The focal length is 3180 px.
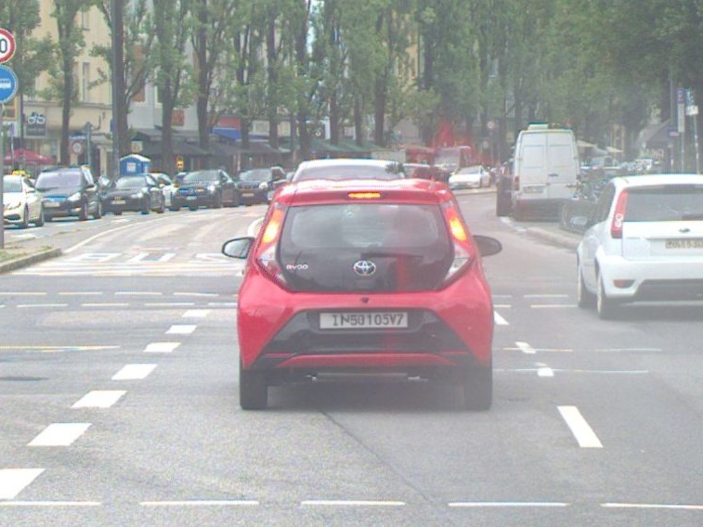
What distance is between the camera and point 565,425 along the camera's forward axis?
19.2 meters

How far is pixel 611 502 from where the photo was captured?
584 inches

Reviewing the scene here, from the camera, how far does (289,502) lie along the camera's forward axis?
14792 mm

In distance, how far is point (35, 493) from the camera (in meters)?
15.2

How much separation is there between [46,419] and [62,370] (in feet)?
16.6

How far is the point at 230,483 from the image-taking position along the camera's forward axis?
15.6 metres

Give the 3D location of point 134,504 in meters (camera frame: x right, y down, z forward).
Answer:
(-1.01, 1.11, 14.79)

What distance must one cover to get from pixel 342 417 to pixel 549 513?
17.3ft

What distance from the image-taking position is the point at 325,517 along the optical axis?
14320mm

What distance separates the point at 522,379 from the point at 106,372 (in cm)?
326

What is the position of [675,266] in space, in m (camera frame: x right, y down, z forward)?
(3.17, 0.03, 31.20)

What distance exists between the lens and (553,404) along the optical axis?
20.9 m

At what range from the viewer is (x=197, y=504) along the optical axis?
14.5 metres

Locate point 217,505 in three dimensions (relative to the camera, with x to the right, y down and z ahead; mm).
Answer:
(-607, 1091, 14486)

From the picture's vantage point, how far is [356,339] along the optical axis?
63.8 ft
